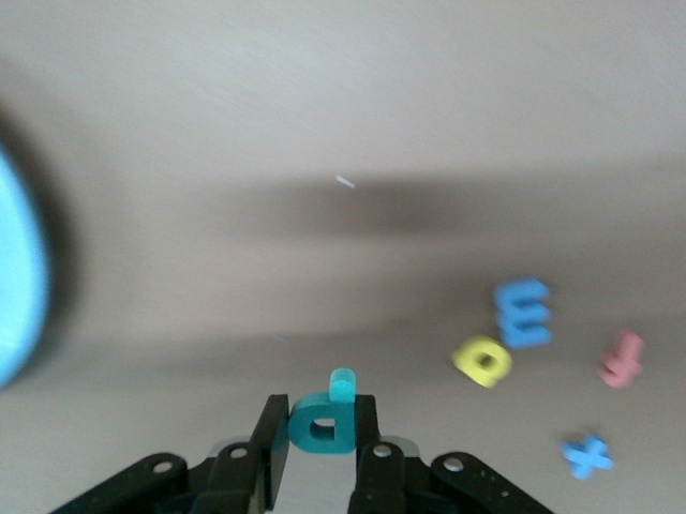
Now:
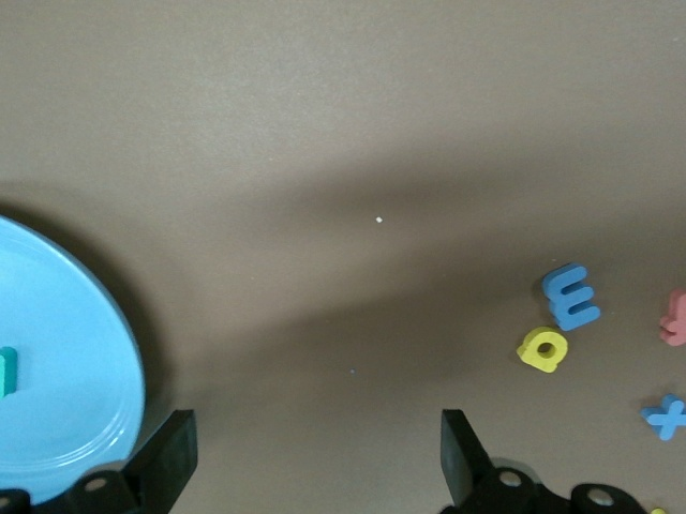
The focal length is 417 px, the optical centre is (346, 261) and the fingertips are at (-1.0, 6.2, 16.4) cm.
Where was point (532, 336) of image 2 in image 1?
[475, 344]
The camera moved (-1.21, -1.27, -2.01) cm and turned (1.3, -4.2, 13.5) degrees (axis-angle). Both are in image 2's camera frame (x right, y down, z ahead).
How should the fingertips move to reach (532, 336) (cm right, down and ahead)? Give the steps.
Same point in image 1: (475, 344)
Lens distortion: small
Without the rotation = (475, 344) rotated by (-1.3, 4.2, -13.5) degrees = (527, 319)
Parallax in y = 319 − 336 = -17 px
Pixels from centre = 319 − 261 = 58 px
Depth = (focal length × move down − pixels from centre × move ahead) ÷ parallax = (417 × (-1.27) − 58 × (-2.01)) ÷ (-17) = (-529.59 − (-116.58)) ÷ (-17) = -413.01 ÷ (-17) = 24.3 cm
Right of the camera ≈ 11.0 cm
Down from the camera ≈ 4.4 cm
Offset = (right, down, depth) − fingertips = (11.0, 4.4, 24.3) − (-1.0, 6.2, 16.4) = (12.0, -1.8, 7.9) cm
Would closing now pinch that exact spot? no
